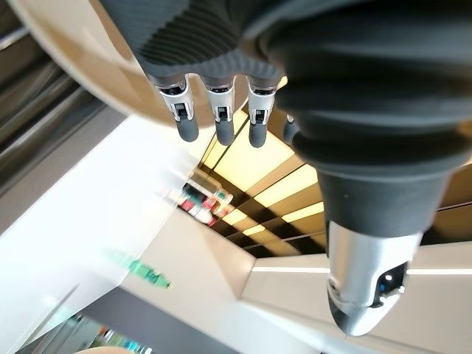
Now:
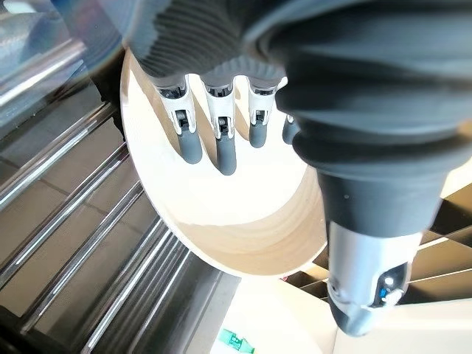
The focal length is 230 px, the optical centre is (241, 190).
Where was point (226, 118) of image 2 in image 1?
moved
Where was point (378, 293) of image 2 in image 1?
on the gripper
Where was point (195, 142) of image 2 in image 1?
moved
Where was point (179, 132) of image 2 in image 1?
moved
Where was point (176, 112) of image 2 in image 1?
moved
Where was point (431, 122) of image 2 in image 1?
on the gripper
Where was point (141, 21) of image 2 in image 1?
moved
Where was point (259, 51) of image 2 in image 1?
on the gripper
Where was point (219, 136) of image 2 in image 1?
moved
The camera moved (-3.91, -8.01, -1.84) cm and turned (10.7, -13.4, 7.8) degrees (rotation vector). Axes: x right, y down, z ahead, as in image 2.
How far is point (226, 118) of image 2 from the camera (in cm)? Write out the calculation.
Match in image 1: it moved, so can't triangulate
Depth by eye ≈ 14.3 cm
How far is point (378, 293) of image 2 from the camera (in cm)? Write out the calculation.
Match in image 1: it moves with the camera, so can't triangulate
Depth by eye ≈ 7.5 cm
